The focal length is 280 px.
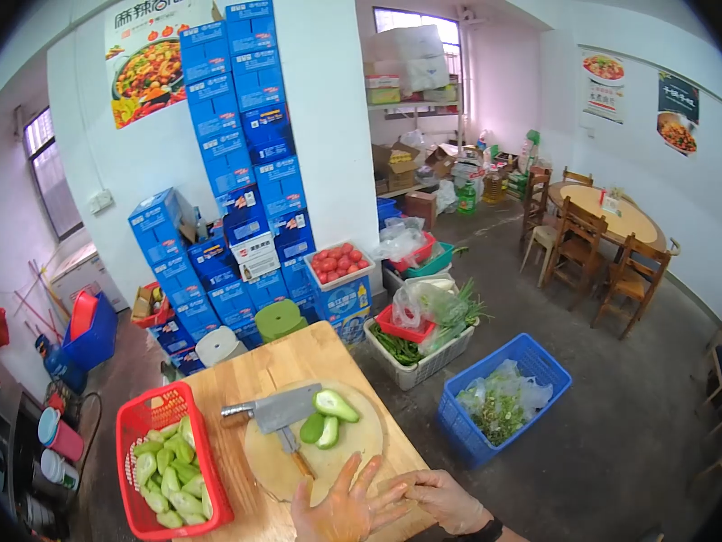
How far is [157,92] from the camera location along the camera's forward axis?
764 mm

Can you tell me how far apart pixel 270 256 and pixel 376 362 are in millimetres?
855

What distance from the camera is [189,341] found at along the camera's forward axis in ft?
3.81

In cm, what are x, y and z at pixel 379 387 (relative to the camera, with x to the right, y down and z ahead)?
(10.7, 65.3, 146.6)

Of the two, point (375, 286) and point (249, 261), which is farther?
point (375, 286)

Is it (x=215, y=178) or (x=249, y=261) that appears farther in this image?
(x=249, y=261)

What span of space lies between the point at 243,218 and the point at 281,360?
0.67m

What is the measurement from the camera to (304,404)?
0.65m

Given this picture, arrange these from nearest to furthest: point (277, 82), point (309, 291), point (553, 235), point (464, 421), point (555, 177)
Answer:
point (277, 82), point (464, 421), point (309, 291), point (553, 235), point (555, 177)

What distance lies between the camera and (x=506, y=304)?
2106 mm

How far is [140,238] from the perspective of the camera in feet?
2.78

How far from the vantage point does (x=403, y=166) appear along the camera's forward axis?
8.242 ft

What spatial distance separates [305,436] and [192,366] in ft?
3.38

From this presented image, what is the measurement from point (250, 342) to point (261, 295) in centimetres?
30.5

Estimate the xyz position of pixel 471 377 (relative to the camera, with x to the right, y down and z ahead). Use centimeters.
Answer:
(55.3, 53.2, 124.0)

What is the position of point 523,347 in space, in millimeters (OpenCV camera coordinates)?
(879, 412, 1278)

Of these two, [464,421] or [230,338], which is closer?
[464,421]

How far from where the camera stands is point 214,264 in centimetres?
115.9

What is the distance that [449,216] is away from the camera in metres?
2.78

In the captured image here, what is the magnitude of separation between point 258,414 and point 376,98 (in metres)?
2.26

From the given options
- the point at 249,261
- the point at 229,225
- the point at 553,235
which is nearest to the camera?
the point at 229,225

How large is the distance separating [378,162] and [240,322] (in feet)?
6.28

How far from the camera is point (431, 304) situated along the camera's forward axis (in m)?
1.35
